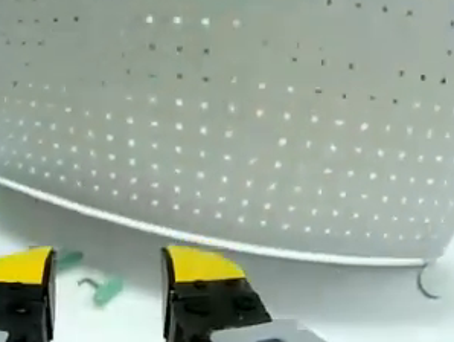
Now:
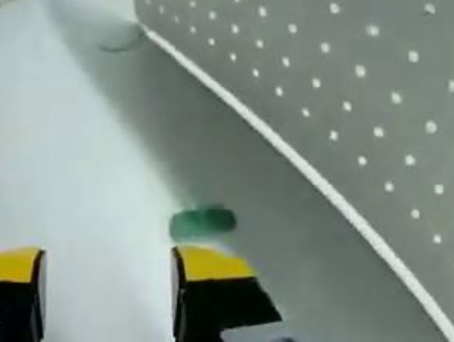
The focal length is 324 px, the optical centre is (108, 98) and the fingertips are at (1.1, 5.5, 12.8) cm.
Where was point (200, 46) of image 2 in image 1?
[40, 175]
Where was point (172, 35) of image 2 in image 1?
[13, 173]
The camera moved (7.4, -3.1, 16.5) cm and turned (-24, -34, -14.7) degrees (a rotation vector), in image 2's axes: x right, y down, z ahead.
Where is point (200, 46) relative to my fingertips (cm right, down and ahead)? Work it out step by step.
Match in image 1: (40, 175)
Lens distortion: too large to triangulate
Depth: about 28.0 cm
Right of the camera: about 8.3 cm
Down from the camera: about -4.7 cm
From the fingertips = (right, down, depth) - fingertips = (8.3, -4.7, 28.0) - (1.1, 5.5, 12.8) = (7.2, -10.2, 15.2) cm
Between the fingers? no
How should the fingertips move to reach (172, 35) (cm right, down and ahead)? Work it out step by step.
Match in image 1: (13, 173)
Lens distortion: too large to triangulate
Depth: about 31.8 cm
Right of the camera: about 6.5 cm
Down from the camera: about -6.3 cm
From the fingertips = (right, down, depth) - fingertips = (6.5, -6.3, 31.8) - (1.1, 5.5, 12.8) = (5.4, -11.8, 19.0) cm
Between the fingers? no
